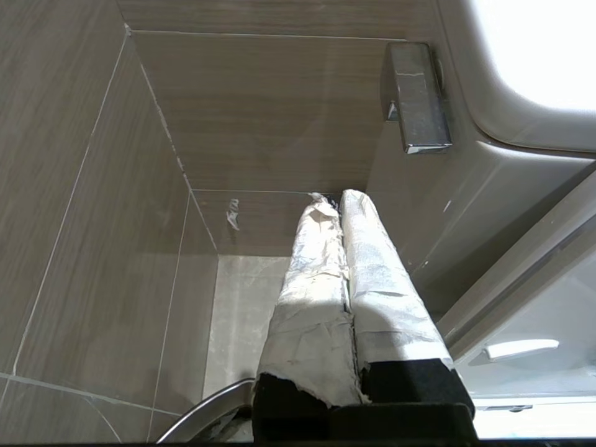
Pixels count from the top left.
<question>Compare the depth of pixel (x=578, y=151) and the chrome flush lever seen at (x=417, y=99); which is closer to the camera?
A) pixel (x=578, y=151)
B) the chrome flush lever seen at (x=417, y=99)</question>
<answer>A</answer>
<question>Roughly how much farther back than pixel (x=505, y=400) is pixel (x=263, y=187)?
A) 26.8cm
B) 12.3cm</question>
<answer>A</answer>
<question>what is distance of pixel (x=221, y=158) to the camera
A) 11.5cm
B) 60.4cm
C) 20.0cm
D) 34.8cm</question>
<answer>B</answer>
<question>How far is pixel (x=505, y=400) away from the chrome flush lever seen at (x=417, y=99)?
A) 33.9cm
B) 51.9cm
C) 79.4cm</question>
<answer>A</answer>
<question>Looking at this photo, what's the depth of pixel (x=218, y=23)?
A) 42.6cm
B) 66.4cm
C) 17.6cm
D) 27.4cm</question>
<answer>A</answer>
